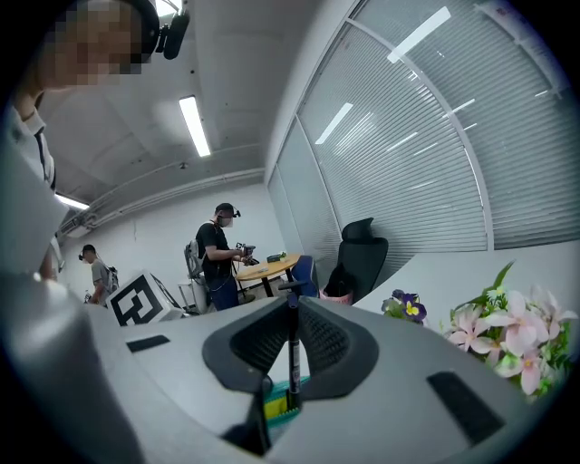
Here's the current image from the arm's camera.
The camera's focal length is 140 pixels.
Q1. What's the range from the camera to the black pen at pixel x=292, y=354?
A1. Its depth is about 3.9 inches.

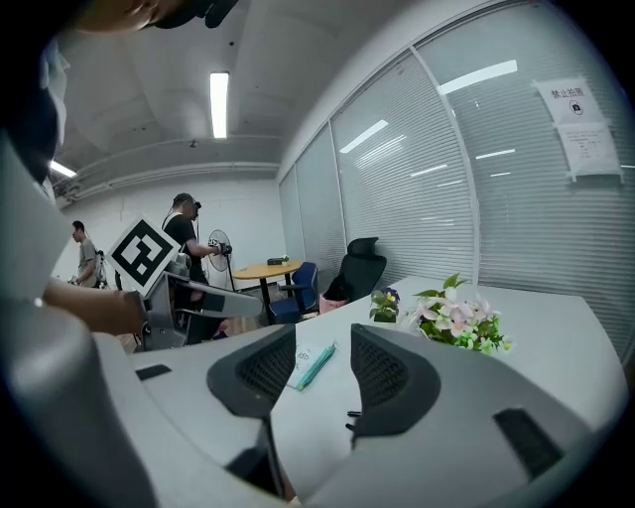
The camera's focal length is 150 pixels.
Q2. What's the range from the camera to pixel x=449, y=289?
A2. Its depth is about 9.4 inches.

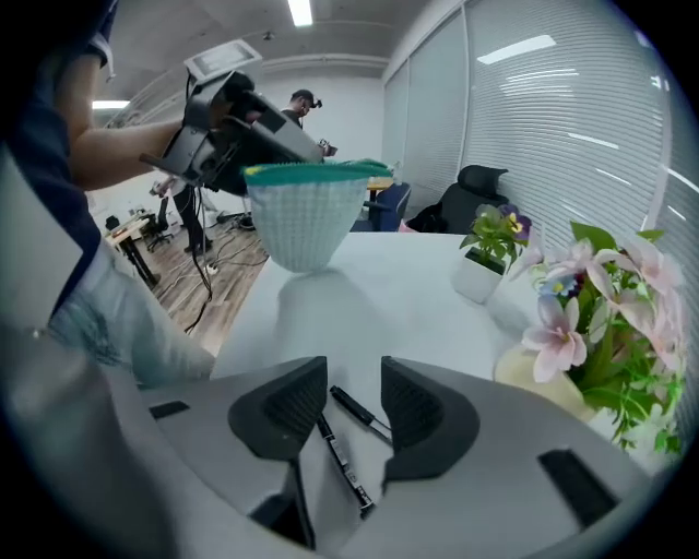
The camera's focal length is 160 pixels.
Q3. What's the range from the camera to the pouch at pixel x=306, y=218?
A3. Its depth is about 6.5 inches.

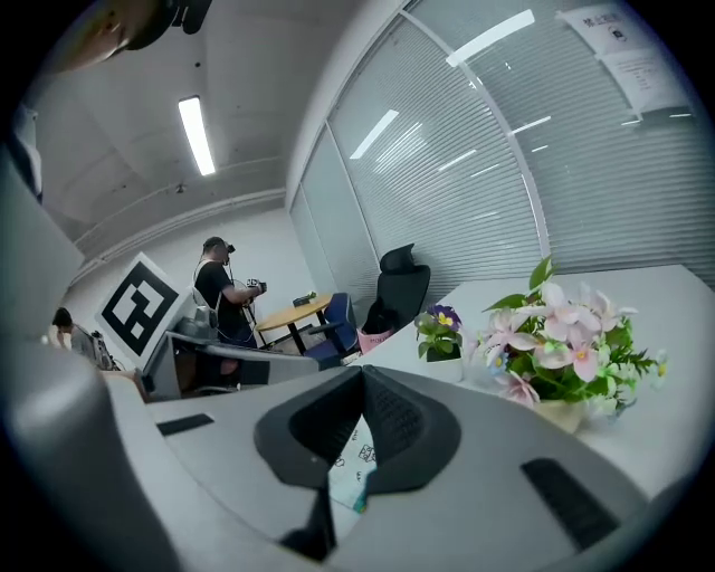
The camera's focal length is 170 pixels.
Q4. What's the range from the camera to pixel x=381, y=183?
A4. Its depth is about 42.0 inches.

